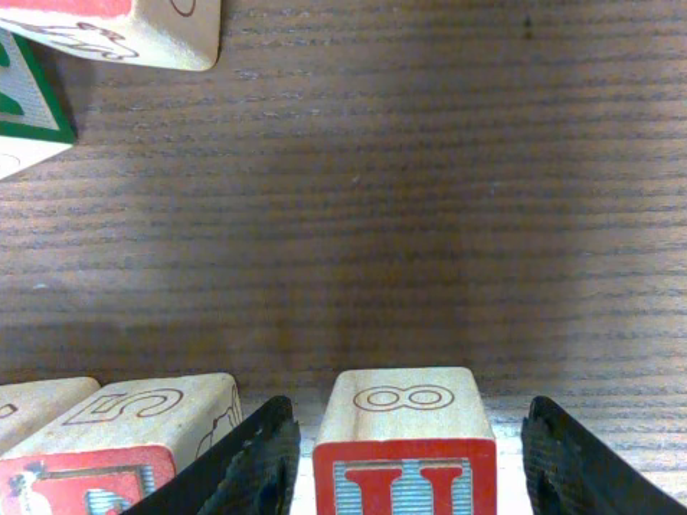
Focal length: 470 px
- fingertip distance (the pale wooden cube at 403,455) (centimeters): 2.1
